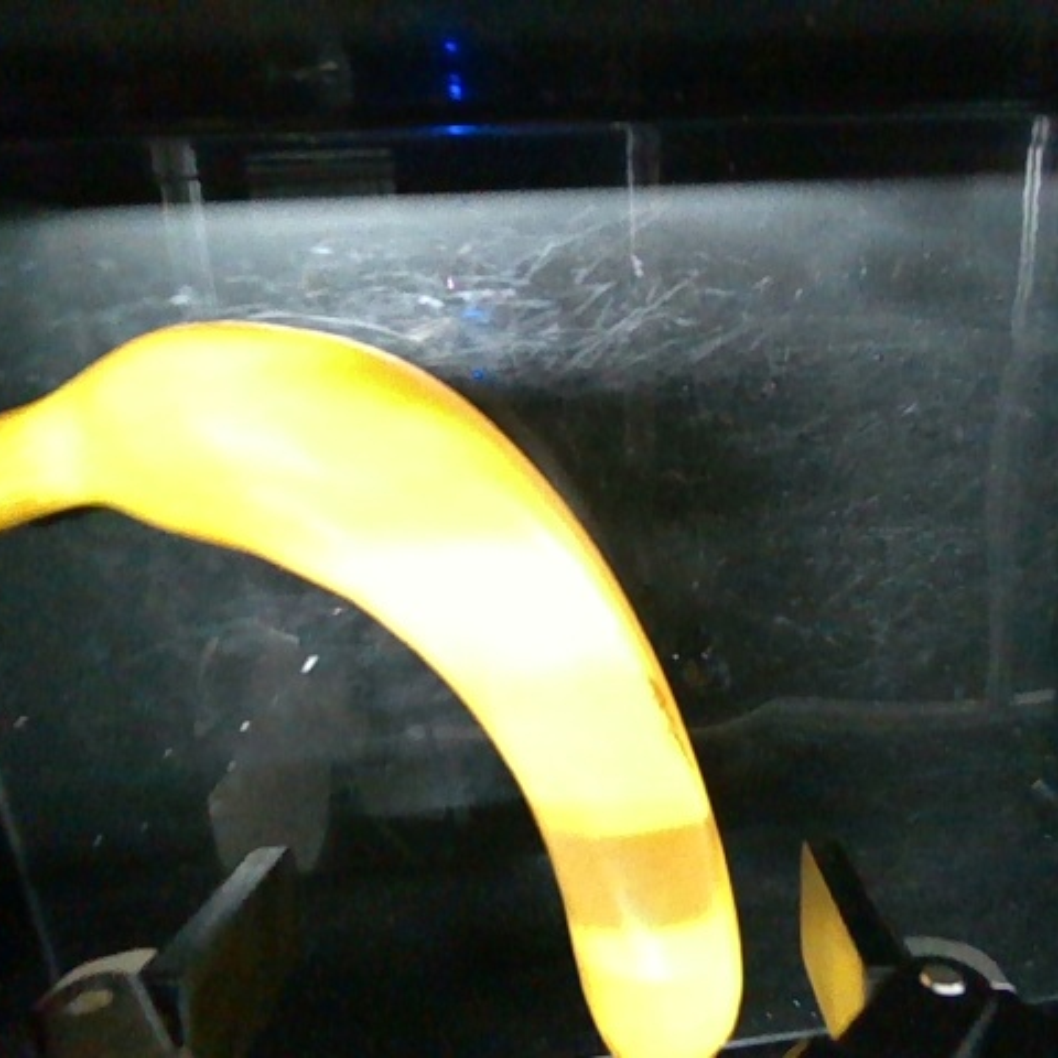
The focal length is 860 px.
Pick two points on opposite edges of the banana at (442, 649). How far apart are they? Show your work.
Actual span: about 14.3 cm
Endpoints: (87, 370), (726, 873)
Apparent span = sqrt((726 - 87)^2 + (873 - 370)^2) = 813 px
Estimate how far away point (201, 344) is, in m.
0.133
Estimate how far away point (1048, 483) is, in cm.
18.3
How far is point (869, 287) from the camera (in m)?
0.166
